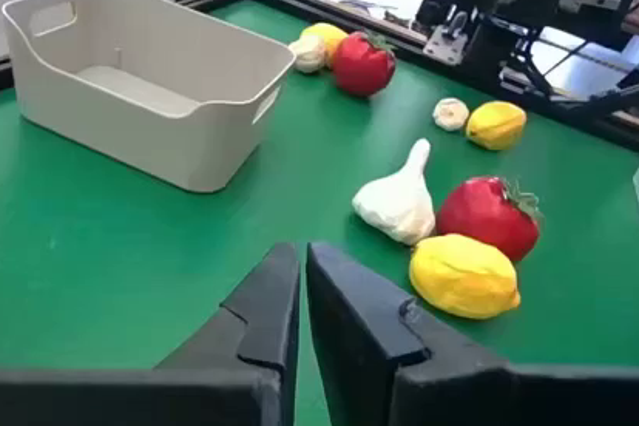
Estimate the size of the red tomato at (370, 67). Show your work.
Real size ≈ 6.8 cm
Edges: (333, 57), (393, 74)
Size in the image = sqrt((393 - 333)^2 + (74 - 57)^2) = 62 px
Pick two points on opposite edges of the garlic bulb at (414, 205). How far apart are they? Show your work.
Real size ≈ 4.8 cm
Edges: (390, 175), (433, 227)
Size in the image = sqrt((433 - 390)^2 + (227 - 175)^2) = 67 px
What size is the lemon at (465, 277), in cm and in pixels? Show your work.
Real size ≈ 6.7 cm
Edges: (413, 260), (518, 295)
Size in the image = sqrt((518 - 413)^2 + (295 - 260)^2) = 111 px
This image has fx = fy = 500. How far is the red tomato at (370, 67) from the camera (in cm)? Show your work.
Distance from the camera = focal length * real size / size in the image = 500 * 6.8 / 62 = 54.8 cm
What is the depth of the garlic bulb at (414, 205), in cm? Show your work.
Distance from the camera = focal length * real size / size in the image = 500 * 4.8 / 67 = 35.8 cm
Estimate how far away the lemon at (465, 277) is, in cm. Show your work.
Distance from the camera = focal length * real size / size in the image = 500 * 6.7 / 111 = 30.2 cm
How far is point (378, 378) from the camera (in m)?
0.064
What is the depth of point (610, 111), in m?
0.667
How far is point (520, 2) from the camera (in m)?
0.467
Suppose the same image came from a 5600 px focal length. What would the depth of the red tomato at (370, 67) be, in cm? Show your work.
Distance from the camera = focal length * real size / size in the image = 5600 * 6.8 / 62 = 614.2 cm
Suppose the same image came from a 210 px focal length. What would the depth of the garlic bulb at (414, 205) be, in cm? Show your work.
Distance from the camera = focal length * real size / size in the image = 210 * 4.8 / 67 = 15.0 cm
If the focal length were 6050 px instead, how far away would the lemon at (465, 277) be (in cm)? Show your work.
Distance from the camera = focal length * real size / size in the image = 6050 * 6.7 / 111 = 365.2 cm
